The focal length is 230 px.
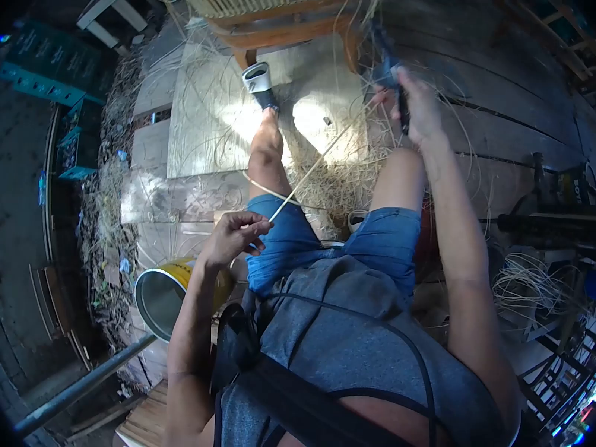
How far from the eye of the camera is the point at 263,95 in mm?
782

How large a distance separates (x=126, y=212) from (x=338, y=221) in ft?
3.756

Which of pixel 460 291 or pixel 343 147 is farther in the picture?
pixel 343 147

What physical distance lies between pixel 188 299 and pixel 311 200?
25.15 inches

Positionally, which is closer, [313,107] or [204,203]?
[313,107]

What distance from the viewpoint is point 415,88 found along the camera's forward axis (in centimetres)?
25.3

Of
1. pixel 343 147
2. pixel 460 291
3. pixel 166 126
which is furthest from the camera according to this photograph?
pixel 166 126

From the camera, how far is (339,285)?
36.2 centimetres

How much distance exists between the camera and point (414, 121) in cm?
28.5

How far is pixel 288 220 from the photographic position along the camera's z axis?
0.531m

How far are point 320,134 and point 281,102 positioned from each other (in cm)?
22.7

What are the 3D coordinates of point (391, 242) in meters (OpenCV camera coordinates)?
(0.206, 0.042, 0.477)

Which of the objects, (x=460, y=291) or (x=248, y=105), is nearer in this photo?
(x=460, y=291)

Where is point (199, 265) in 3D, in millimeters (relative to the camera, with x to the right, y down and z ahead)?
(-156, 65, 333)

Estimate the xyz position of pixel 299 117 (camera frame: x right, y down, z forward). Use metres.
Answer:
(0.004, -0.444, 0.887)

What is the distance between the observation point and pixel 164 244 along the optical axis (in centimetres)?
100.0

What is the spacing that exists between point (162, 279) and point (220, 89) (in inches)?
35.17

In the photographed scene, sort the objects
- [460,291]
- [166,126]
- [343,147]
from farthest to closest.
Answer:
1. [166,126]
2. [343,147]
3. [460,291]

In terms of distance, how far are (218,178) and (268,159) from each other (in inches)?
19.16

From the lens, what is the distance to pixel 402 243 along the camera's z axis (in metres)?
0.465

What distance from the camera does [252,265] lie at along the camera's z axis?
0.544m

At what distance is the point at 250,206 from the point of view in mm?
541

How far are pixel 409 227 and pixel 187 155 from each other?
96.5 centimetres
